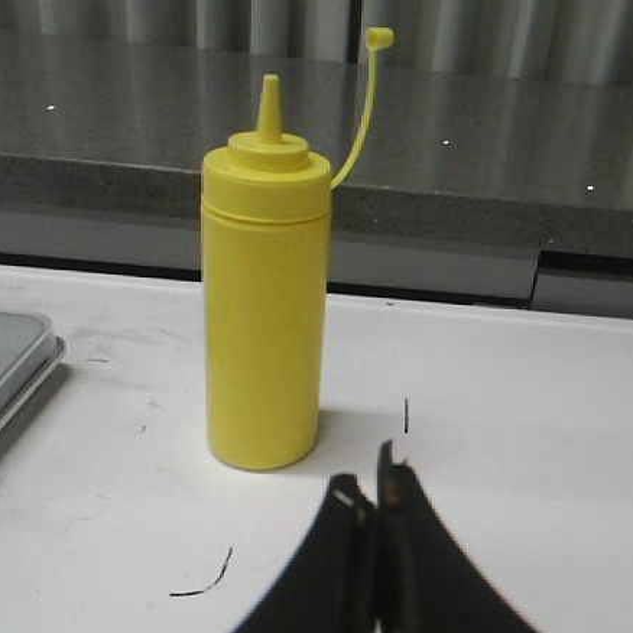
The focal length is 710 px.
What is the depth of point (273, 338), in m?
0.351
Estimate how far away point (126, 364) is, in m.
0.478
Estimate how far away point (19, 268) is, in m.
0.597
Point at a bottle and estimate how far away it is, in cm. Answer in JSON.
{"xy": [268, 187], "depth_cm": 31.4}
